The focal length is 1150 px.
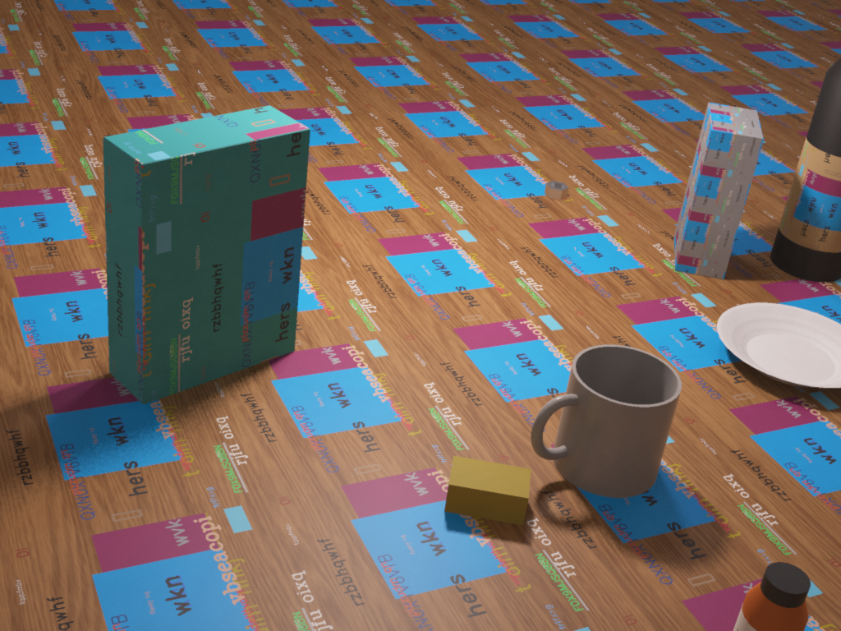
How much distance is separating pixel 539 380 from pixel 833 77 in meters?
0.496

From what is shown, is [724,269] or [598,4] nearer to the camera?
[724,269]

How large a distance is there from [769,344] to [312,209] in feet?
1.777

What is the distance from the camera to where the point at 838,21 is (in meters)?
2.415

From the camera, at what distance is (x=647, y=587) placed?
2.874 ft

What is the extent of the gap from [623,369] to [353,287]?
13.22 inches

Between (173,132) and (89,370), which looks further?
(89,370)

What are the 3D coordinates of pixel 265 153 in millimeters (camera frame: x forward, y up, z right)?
(962, 136, -130)

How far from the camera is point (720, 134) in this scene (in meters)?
1.249

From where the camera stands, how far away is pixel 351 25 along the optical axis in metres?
2.000

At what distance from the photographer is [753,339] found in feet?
3.979

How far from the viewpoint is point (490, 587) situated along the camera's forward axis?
856mm

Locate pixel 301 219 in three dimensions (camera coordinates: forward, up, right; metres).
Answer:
(1.026, 0.085, -0.106)

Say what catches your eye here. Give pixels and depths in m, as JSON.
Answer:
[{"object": "nut", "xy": [556, 190], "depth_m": 1.466}, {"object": "box", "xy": [203, 247], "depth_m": 0.963}]

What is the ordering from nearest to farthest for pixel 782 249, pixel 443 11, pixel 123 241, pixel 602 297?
1. pixel 123 241
2. pixel 602 297
3. pixel 782 249
4. pixel 443 11

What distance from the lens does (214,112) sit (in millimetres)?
1588

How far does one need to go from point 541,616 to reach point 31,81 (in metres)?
1.137

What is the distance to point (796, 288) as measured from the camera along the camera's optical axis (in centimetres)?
133.5
